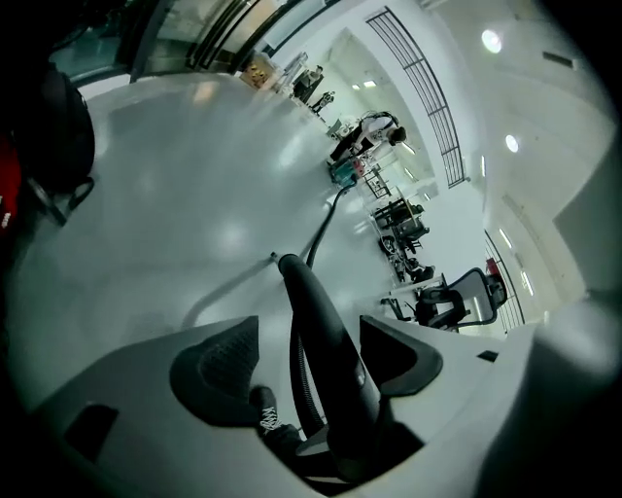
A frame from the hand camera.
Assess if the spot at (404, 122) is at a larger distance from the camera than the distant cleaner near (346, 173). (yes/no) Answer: Yes.
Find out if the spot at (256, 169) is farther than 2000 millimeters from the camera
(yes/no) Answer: No.
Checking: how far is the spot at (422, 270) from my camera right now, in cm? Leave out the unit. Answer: 362.4
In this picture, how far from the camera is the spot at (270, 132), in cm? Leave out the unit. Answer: 124.3
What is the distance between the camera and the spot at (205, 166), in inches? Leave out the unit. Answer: 23.4
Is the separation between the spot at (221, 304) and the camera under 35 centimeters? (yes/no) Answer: No.
